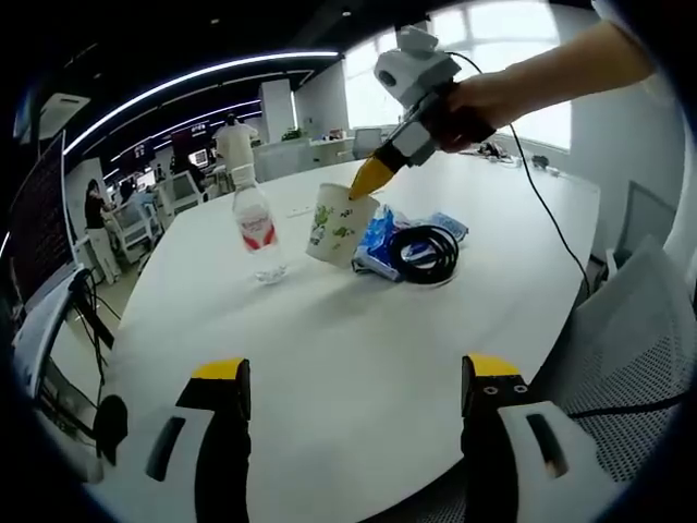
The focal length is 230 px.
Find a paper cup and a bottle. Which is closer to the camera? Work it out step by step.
Paper cup: pixel (340, 223), depth: about 23.9 cm
Bottle: pixel (251, 206), depth: about 27.2 cm
Depths: 23.9 < 27.2
Answer: paper cup
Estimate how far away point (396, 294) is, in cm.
29.2
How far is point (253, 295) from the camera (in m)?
0.316
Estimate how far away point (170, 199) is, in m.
1.947
